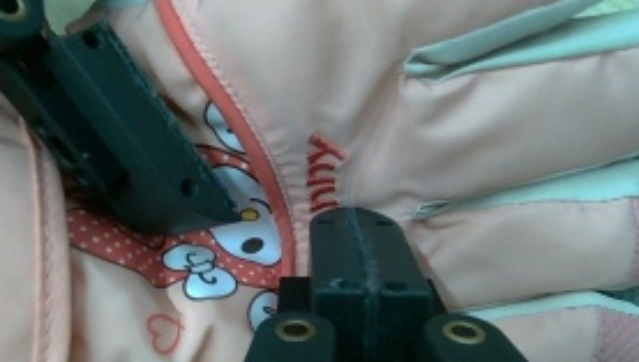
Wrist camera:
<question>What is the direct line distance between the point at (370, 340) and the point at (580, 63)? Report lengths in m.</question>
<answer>From the point at (370, 340) to the point at (580, 63) it is 0.063 m.</answer>
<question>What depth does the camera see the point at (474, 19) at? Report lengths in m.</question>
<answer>Relative to the camera, the point at (474, 19) sits at a depth of 0.093 m.</answer>
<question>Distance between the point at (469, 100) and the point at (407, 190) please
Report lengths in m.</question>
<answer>The estimated distance from the point at (407, 190) to the point at (469, 100) is 0.023 m.</answer>
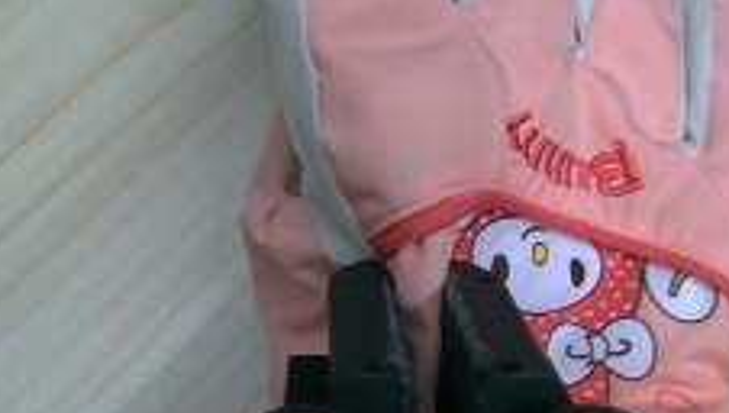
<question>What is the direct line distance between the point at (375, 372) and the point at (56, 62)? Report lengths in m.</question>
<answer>From the point at (375, 372) to the point at (56, 62) it is 0.121 m.</answer>
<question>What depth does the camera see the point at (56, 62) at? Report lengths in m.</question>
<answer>Relative to the camera, the point at (56, 62) sits at a depth of 0.161 m.</answer>
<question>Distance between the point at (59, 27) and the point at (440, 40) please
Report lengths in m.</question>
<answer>The estimated distance from the point at (440, 40) to the point at (59, 27) is 0.101 m.</answer>
